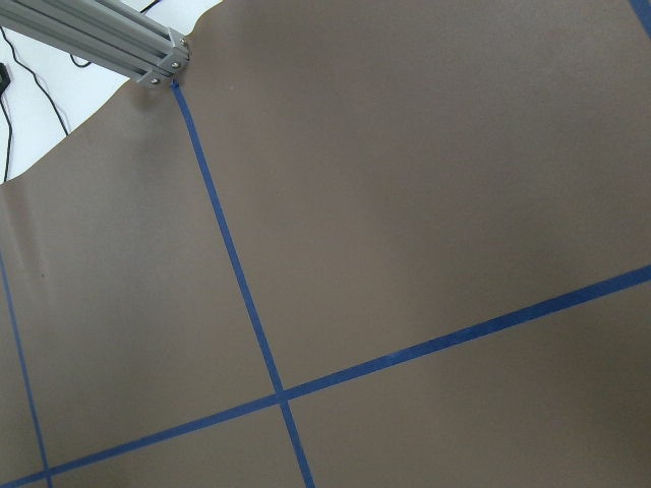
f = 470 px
Which lies at a shorter distance from the camera: point (26, 114) or point (336, 156)? point (336, 156)
Camera distance of point (258, 232)? Report lengths in centimetres. Leave out the unit. 47
Farther one, point (64, 207) or point (529, 448)? point (64, 207)
please estimate depth for point (487, 195)
Report lengths in centimetres. Leave out the unit. 37
